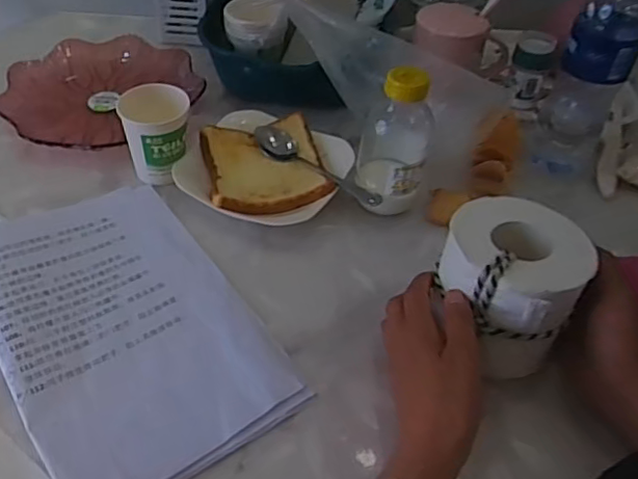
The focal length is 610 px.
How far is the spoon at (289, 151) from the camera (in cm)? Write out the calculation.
Edge pixels: (257, 127), (375, 206)
Physical size parallel to the image plane ≈ 14.4 cm
Size in the image = √((375 − 257)² + (206 − 127)²) = 142 px
Distance = focal length × physical size / size in the image = 610 × 14.4 / 142 = 61.9 cm
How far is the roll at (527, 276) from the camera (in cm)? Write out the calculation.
Edge pixels: (507, 195), (507, 379)
Physical size parallel to the image plane ≈ 13.8 cm
Size in the image = 379 − 195 = 184 px
Distance = focal length × physical size / size in the image = 610 × 13.8 / 184 = 45.8 cm
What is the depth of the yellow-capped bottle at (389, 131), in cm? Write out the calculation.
Edge pixels: (413, 66), (379, 215)
Physical size parallel to the image plane ≈ 14.1 cm
Size in the image = √((413 − 379)² + (215 − 66)²) = 153 px
Distance = focal length × physical size / size in the image = 610 × 14.1 / 153 = 56.2 cm
